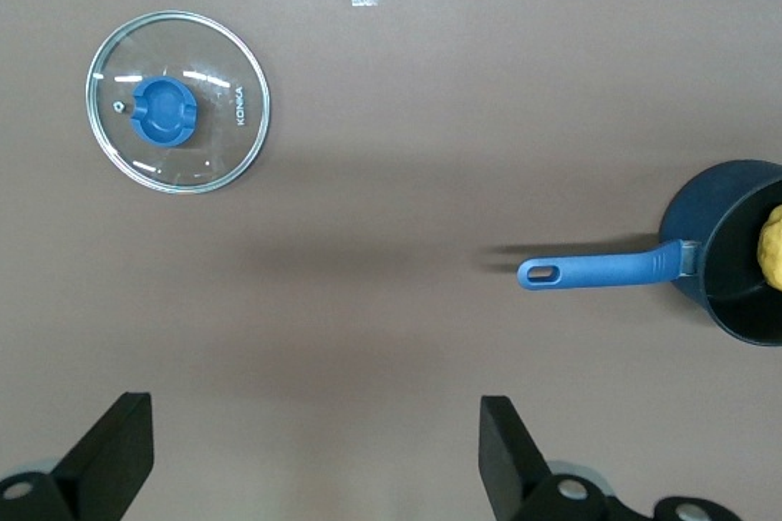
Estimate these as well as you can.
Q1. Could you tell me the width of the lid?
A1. It's about 0.170 metres across.

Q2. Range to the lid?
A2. Approximately 0.489 metres.

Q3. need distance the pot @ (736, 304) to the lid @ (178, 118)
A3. Best guess: 0.580 metres.

